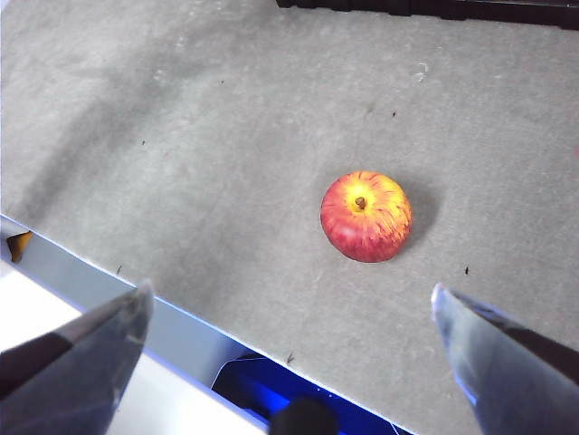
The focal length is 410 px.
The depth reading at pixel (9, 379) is 7.4 centimetres.
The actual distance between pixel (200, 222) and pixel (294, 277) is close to 12.5 centimetres.
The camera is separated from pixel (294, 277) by 37.5 centimetres.
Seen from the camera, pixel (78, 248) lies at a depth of 47.4 centimetres.
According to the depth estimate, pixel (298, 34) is 47.8 centimetres from the camera.
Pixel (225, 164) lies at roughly 44.6 centimetres from the camera.
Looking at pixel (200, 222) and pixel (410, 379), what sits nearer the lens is pixel (410, 379).
